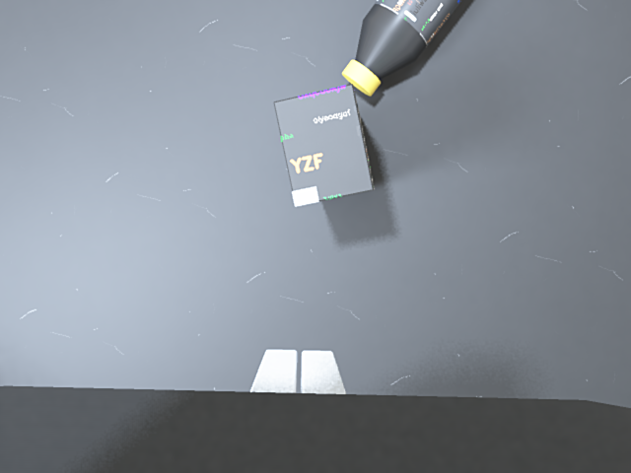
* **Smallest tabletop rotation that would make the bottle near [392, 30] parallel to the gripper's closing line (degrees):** 55°
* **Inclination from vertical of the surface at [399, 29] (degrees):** 80°
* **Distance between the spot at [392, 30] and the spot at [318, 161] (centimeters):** 15 centimeters
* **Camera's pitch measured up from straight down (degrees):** 8°
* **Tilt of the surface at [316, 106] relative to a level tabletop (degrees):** 0°
